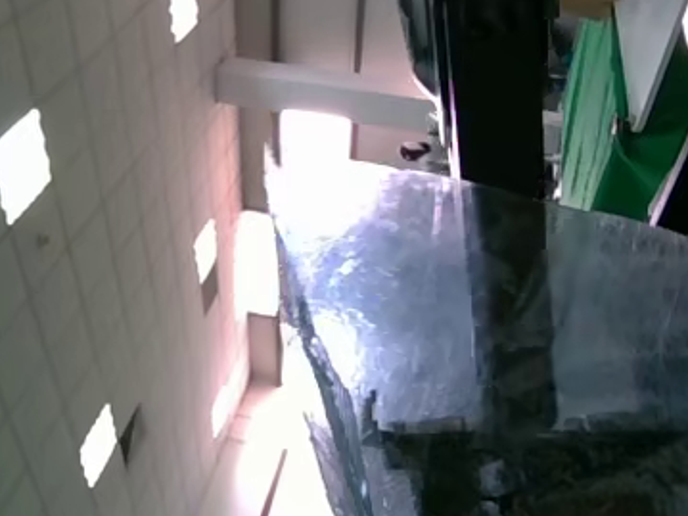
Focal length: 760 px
Camera-to-spot at (650,18) range in m? Digits only.
Answer:
1.62
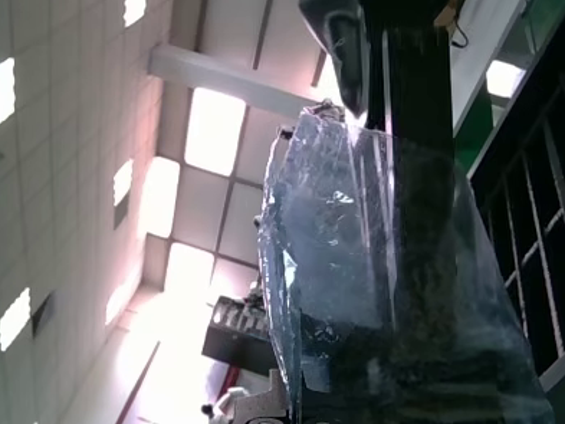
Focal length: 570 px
Camera-to-spot at (176,33) range in m? Digits only.
Answer:
8.30
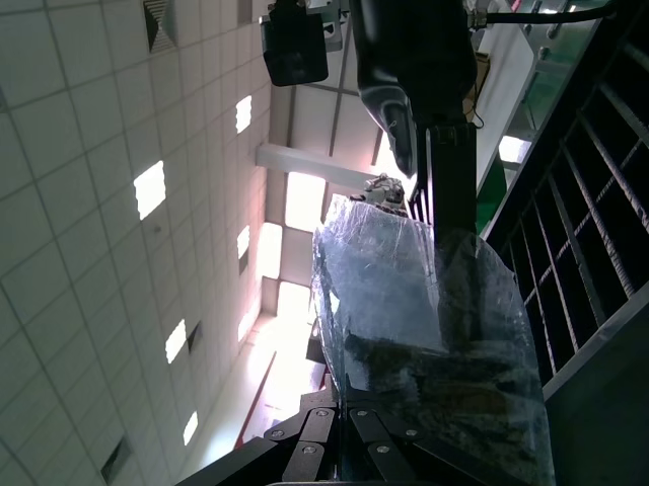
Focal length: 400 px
Camera-to-spot at (112,228) range in m? Digits only.
Answer:
4.24
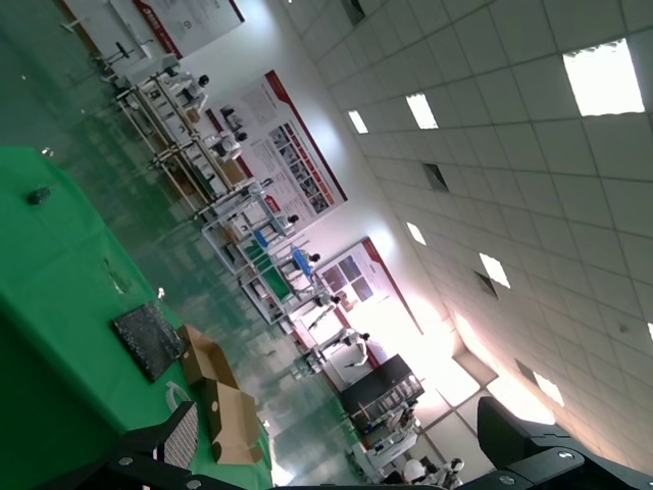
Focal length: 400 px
Camera-to-spot at (260,78) range in m? Digits only.
Answer:
7.62
